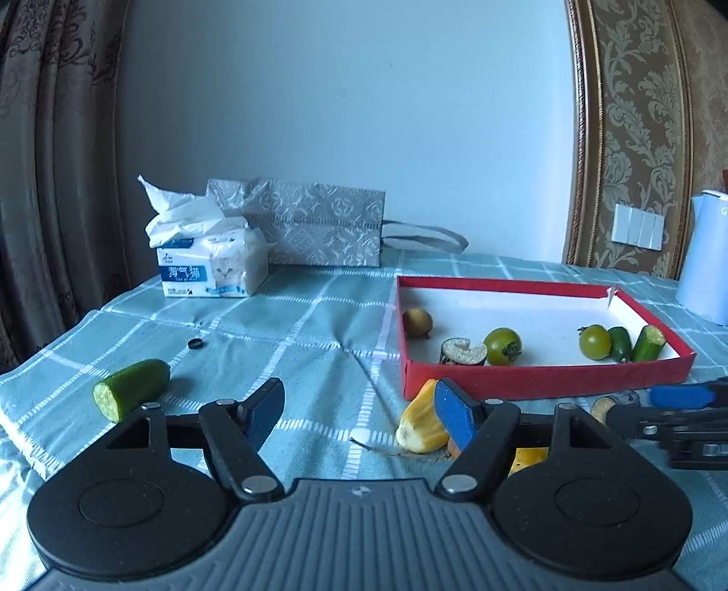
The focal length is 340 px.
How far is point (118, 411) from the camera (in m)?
0.18
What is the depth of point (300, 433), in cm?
20.6
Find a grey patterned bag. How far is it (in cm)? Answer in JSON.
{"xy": [317, 224], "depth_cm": 50.5}
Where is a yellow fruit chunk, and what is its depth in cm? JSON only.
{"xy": [421, 433], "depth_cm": 19.0}
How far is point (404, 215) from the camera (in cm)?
77.4
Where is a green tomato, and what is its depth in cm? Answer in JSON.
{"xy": [595, 341], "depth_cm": 27.1}
